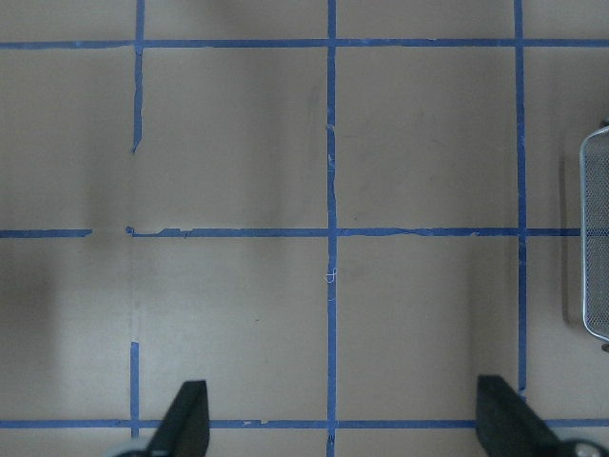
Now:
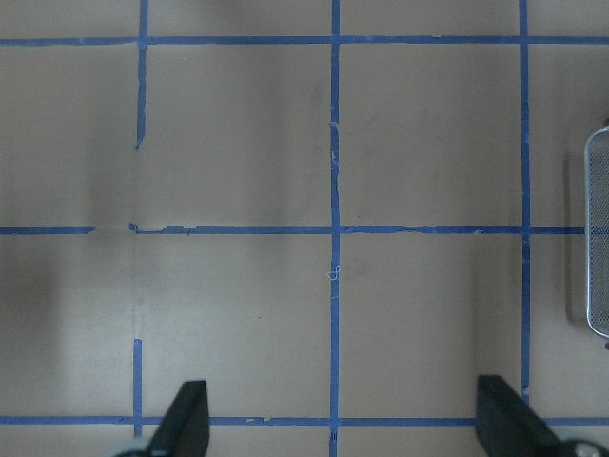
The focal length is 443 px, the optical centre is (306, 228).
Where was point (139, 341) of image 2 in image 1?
[136, 344]
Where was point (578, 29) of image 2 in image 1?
[573, 31]
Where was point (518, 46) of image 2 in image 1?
[513, 49]
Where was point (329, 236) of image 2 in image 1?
[326, 239]
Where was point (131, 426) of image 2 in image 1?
[129, 429]
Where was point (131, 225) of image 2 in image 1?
[128, 228]
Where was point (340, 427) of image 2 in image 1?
[337, 430]
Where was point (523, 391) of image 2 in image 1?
[521, 393]
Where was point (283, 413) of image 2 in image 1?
[280, 416]
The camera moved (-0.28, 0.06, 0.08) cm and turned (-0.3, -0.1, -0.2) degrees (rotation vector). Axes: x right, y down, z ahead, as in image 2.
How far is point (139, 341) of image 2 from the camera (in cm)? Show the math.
Match in image 1: (136, 344)
Lens distortion: small
Corrected for the turn = (136, 344) rotated by (0.3, 0.1, 0.2) degrees = (137, 341)
Disparity in x = 137 − 139 = -2 px, too small to triangulate
Depth ≈ 55.2 cm
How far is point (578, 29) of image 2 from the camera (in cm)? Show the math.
Match in image 1: (573, 31)
Lens distortion: small
Corrected for the turn = (573, 31) rotated by (0.3, 0.1, 0.2) degrees = (575, 29)
Disparity in x = 575 − 578 = -3 px, too small to triangulate
Depth ≈ 55.2 cm
